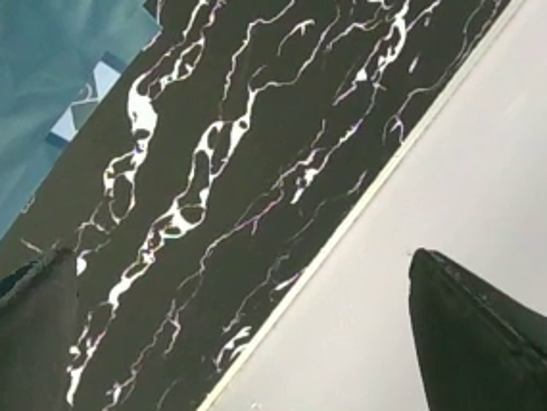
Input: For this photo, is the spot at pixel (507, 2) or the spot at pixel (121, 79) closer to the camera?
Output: the spot at pixel (121, 79)
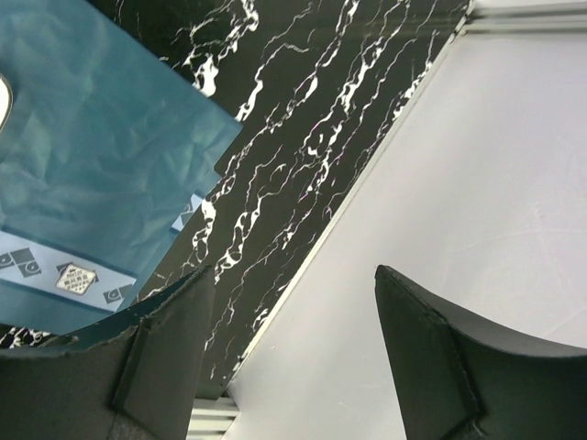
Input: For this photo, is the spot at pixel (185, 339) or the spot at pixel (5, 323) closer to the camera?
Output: the spot at pixel (185, 339)
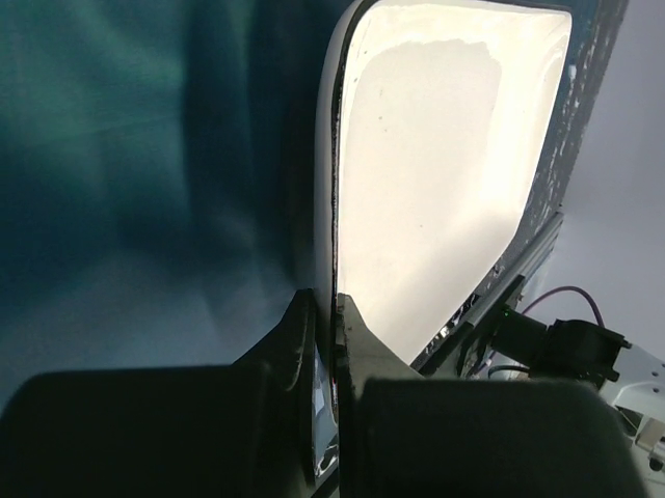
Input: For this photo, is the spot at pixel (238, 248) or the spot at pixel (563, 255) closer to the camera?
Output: the spot at pixel (238, 248)
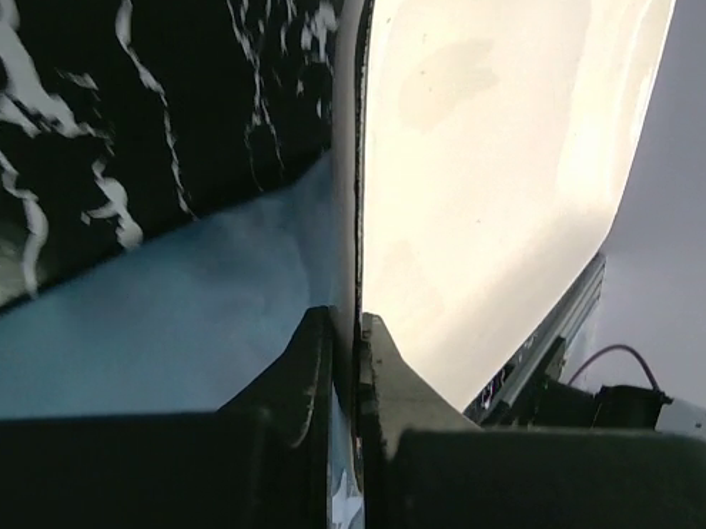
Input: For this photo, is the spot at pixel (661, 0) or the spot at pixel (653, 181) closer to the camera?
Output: the spot at pixel (661, 0)
